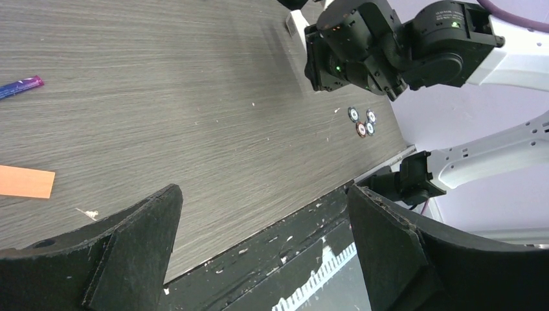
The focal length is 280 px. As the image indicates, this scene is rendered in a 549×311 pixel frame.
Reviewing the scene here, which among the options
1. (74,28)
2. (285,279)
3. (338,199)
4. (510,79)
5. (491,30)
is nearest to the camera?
(491,30)

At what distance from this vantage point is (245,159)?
16.79 inches

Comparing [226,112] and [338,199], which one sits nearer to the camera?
[226,112]

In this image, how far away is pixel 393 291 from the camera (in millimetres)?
98

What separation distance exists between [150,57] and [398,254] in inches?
14.95

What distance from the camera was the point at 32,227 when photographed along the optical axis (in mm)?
252

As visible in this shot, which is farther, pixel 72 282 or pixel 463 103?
pixel 463 103

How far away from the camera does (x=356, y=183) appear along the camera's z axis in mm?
599

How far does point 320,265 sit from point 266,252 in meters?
0.116

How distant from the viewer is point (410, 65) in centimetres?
29.5

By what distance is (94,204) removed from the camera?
11.27 inches

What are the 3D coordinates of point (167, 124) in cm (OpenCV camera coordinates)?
(-13.8, -4.1, 36.0)

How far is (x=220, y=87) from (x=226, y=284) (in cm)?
28.0

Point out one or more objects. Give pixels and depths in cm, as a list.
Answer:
- block (25,182): 24.7 cm

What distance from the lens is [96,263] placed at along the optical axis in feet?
0.233

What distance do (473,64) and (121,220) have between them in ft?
1.112

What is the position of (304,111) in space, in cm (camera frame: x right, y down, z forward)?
(5.9, -8.7, 54.8)

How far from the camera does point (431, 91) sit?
2.534 feet
